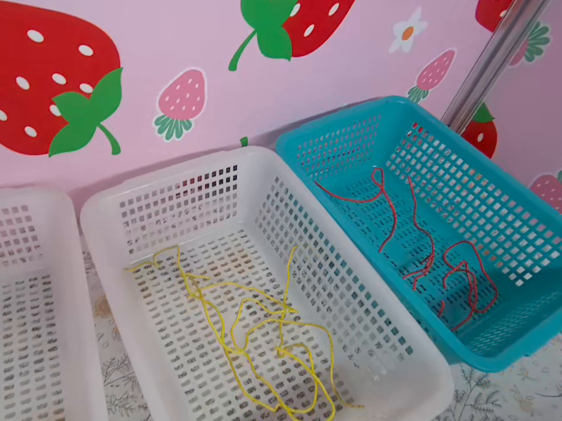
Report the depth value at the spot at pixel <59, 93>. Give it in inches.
16.4 in

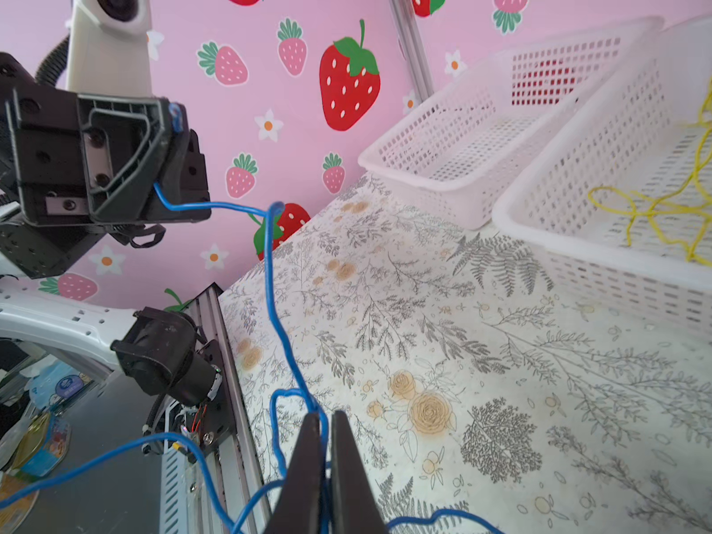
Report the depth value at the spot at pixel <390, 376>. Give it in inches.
13.6 in

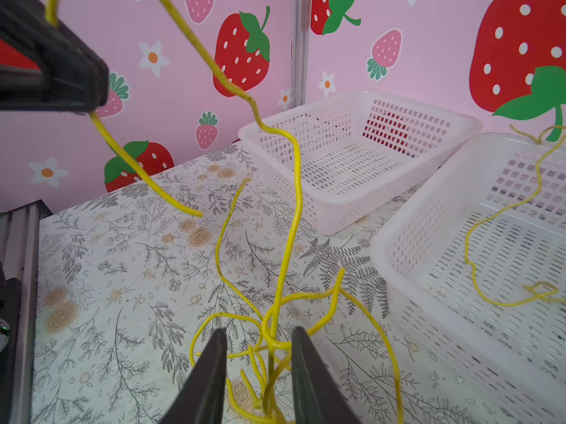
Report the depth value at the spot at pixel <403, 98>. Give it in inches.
20.6 in

